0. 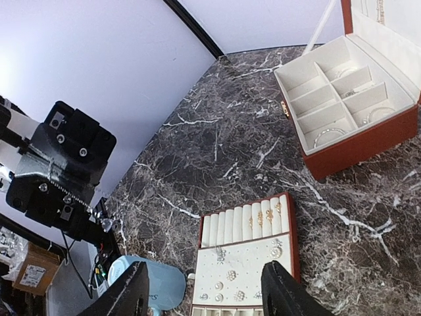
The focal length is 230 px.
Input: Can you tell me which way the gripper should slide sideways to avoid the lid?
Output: left
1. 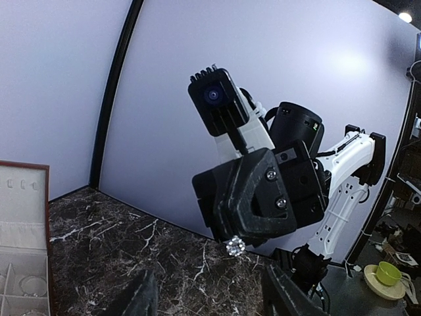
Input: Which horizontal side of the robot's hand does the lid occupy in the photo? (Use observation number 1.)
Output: left
